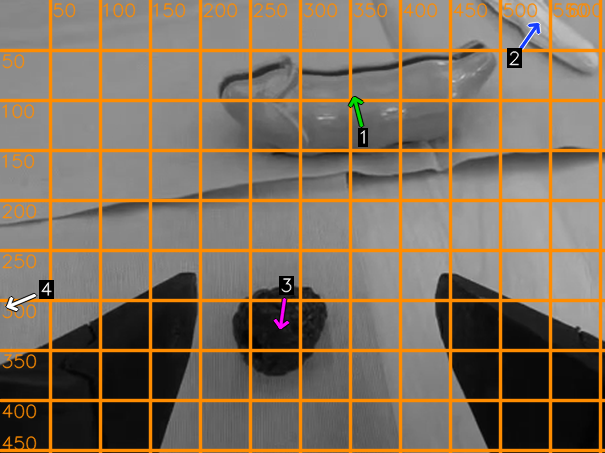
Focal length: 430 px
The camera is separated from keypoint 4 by 12.8 centimeters.
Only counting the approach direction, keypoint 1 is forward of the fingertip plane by 4.9 centimeters.
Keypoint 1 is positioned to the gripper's right.
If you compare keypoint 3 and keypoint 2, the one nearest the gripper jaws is keypoint 3.
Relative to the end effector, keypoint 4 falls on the left.
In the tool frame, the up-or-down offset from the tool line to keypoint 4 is 1.3 centimeters down.
